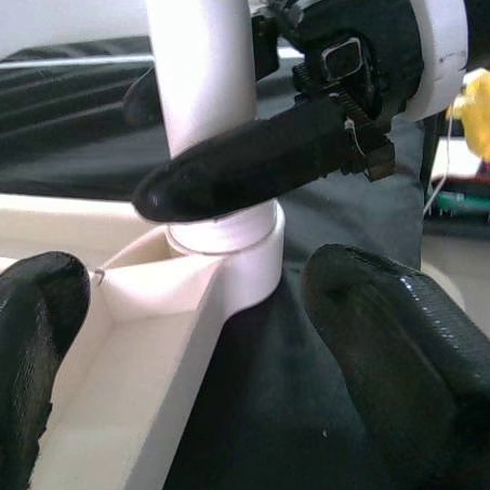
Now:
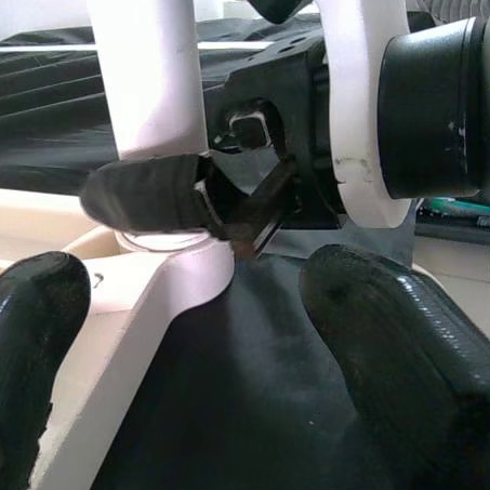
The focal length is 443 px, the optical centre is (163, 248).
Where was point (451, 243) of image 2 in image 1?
[462, 241]
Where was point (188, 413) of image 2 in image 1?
[231, 418]
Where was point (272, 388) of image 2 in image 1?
[313, 390]
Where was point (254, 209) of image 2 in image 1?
moved
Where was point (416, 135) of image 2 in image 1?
moved
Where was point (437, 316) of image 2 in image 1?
on the gripper
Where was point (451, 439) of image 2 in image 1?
on the gripper
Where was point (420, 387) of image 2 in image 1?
on the gripper
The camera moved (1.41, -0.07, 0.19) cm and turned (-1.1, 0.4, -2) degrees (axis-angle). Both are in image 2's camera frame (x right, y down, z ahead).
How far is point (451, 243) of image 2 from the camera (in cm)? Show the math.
Match in image 1: (462, 241)
Lens distortion: small
With the camera's turn undone = (462, 241) rotated by (1.1, -0.4, 2) degrees = (458, 243)
Disparity in x = 458 - 451 = 7 px, too small to triangulate
Estimated depth ≈ 89.2 cm
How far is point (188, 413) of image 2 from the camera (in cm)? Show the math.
Match in image 1: (231, 418)
Lens distortion: small
With the camera's turn undone = (231, 418) rotated by (1.1, -0.4, 2) degrees = (222, 410)
Disparity in x = 222 - 188 = 34 px
Pixels from centre = 222 - 163 = 59 px
Depth = (focal length * move right - pixels from centre * move ahead) / disparity = (443 * 1.41 - 59 * 0.19) / 34 = (624.63 - 11.21) / 34 = 613.42 / 34 = 18.0 cm
